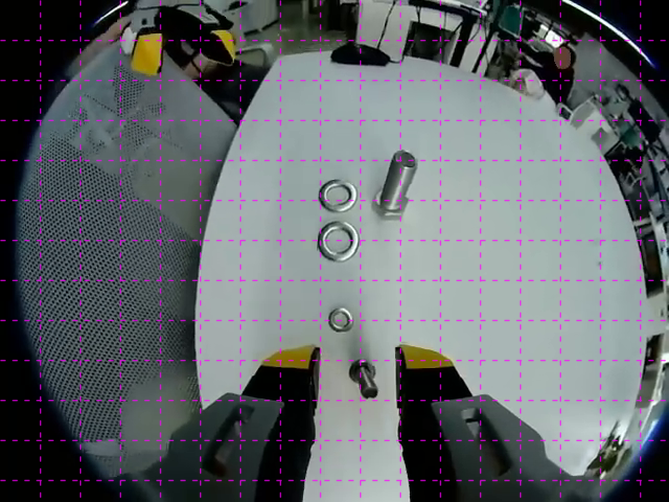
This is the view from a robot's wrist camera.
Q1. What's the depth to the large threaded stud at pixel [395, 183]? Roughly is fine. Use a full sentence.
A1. The estimated depth of the large threaded stud at pixel [395, 183] from the camera is 6 in.

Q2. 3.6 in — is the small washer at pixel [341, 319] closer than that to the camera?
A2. No.

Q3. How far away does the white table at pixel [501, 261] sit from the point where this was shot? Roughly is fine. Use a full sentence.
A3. The camera's distance to the white table at pixel [501, 261] comes out to 7 in.

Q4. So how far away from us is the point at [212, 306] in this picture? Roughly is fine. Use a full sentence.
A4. Looking through the camera, the point at [212, 306] is about 7 in away.

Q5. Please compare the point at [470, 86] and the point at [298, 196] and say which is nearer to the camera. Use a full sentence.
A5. Of the two, the point at [470, 86] and the point at [298, 196], the one nearest the camera is the point at [298, 196].

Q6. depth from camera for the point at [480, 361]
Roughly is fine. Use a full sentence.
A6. From where the picture was taken, the point at [480, 361] is about 6 in away.

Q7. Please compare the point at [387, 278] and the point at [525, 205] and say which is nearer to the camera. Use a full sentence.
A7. The point at [387, 278] and the point at [525, 205] differ in depth, and the closer of them is the point at [387, 278].

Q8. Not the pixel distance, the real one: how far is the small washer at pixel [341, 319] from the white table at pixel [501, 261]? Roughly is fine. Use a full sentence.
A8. The small washer at pixel [341, 319] and the white table at pixel [501, 261] sit about 7 in from each other.

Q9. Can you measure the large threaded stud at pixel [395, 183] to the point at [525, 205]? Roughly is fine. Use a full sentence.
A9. The distance separating the large threaded stud at pixel [395, 183] and the point at [525, 205] is roughly 8 in.

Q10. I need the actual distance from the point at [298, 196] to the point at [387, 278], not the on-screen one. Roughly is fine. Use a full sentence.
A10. The direct distance between the point at [298, 196] and the point at [387, 278] works out to 5 in.

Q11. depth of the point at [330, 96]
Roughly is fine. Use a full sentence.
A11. The point at [330, 96] has a depth from the camera of 11 in.

